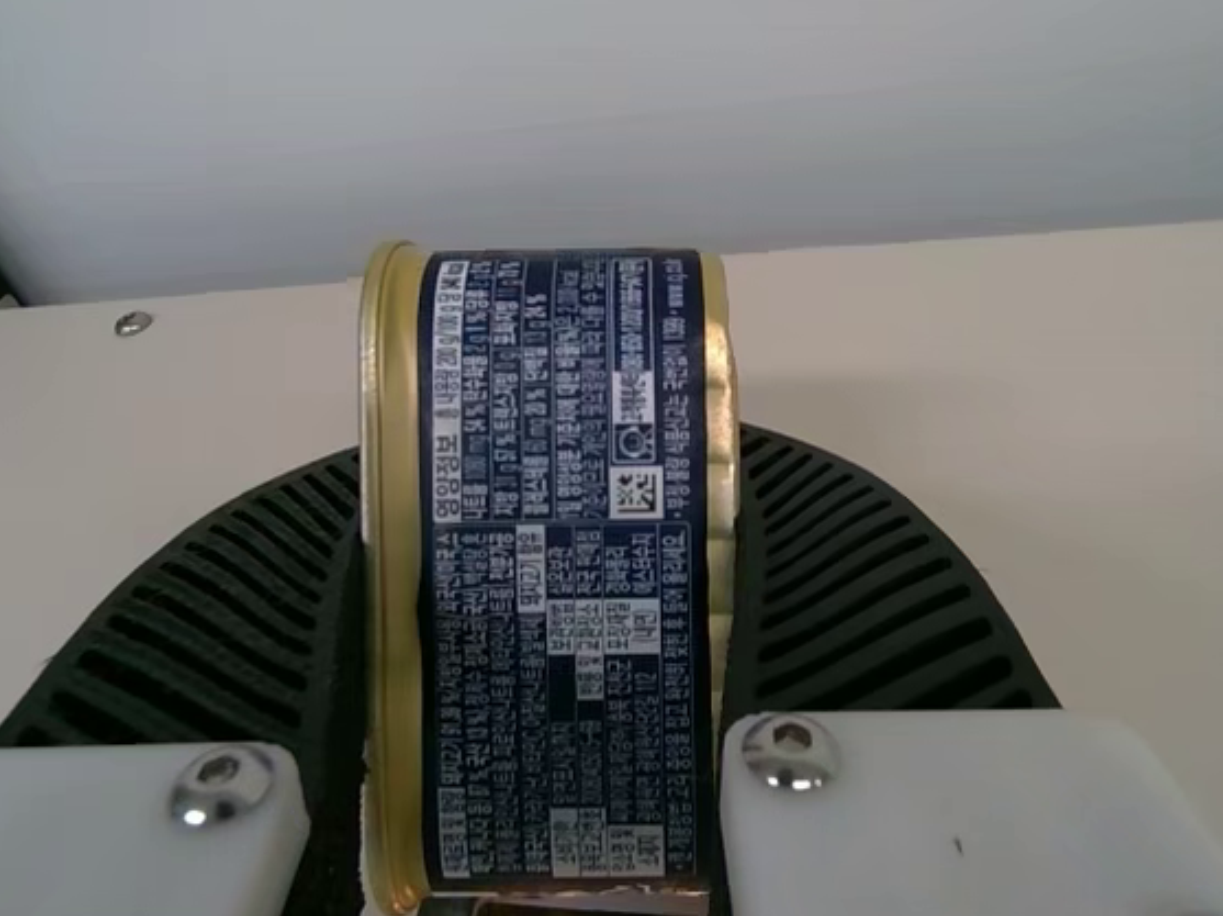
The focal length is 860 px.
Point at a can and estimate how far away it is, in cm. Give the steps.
Pixel: (552, 422)
Edges: (550, 253), (550, 890)
Size in pixels = 890 - 253 = 637 px
Real size ≈ 7.7 cm
Distance from the camera = focal length * real size / size in pixels = 860 * 7.7 / 637 = 10.4 cm
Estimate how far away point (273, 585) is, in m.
0.094
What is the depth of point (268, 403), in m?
0.252
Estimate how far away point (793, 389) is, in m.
0.220
